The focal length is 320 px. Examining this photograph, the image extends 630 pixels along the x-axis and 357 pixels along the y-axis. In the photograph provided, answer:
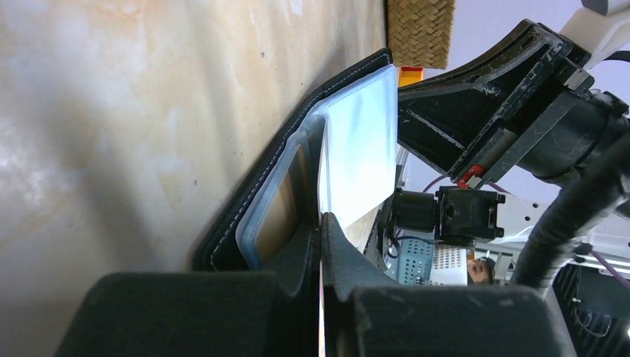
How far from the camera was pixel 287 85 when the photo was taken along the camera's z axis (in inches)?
5.13

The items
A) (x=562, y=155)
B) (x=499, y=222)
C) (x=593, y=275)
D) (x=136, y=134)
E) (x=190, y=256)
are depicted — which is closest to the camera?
(x=136, y=134)

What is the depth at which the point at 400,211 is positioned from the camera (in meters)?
0.487

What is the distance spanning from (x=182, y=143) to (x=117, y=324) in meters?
0.056

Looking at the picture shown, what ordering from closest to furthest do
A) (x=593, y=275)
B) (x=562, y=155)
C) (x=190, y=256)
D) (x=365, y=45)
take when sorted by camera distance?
(x=190, y=256) → (x=562, y=155) → (x=365, y=45) → (x=593, y=275)

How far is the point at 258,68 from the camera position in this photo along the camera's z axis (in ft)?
0.355

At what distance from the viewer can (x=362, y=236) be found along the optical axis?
13.38 inches

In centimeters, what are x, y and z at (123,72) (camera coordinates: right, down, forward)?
(-3.8, -2.1, 6.2)

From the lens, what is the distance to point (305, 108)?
0.470 feet

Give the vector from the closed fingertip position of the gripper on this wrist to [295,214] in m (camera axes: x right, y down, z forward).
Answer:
(-0.012, -0.002, 0.004)

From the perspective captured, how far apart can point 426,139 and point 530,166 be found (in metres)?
0.069

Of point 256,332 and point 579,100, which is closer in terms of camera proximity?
point 256,332

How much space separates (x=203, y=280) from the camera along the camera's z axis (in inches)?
1.32

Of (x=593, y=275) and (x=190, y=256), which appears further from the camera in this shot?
(x=593, y=275)

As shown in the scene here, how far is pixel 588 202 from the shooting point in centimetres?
20.1

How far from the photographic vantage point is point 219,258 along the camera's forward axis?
93 millimetres

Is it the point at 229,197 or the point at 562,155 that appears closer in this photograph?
the point at 229,197

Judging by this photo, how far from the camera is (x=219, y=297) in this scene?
0.032 metres

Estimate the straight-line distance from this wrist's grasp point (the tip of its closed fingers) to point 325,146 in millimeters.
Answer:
37

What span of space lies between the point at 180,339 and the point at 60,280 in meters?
0.042

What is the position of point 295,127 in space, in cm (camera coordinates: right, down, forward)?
(-1.1, -2.2, 13.6)

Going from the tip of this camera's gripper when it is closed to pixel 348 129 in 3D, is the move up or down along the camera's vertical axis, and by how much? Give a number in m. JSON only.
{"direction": "up", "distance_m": 0.045}

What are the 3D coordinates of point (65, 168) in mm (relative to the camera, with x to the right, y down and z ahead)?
(-44, -2, 54)

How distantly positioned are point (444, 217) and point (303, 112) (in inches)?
14.66

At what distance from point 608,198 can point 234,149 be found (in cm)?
22.6

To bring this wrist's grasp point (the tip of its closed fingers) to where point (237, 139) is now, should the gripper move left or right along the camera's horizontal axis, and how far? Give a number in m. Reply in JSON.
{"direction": "left", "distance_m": 0.026}

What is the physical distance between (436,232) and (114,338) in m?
0.486
